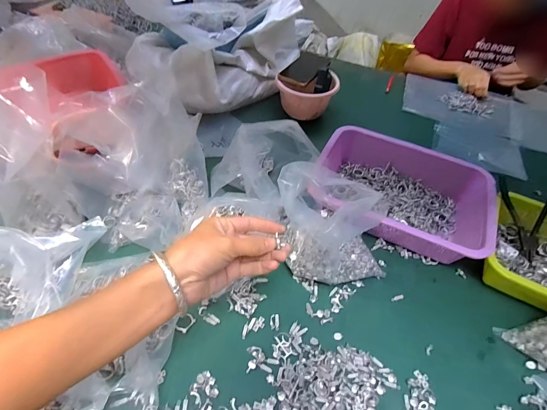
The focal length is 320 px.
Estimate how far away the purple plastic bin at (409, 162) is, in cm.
59.5
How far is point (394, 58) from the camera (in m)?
1.371
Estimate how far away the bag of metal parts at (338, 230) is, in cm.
48.2
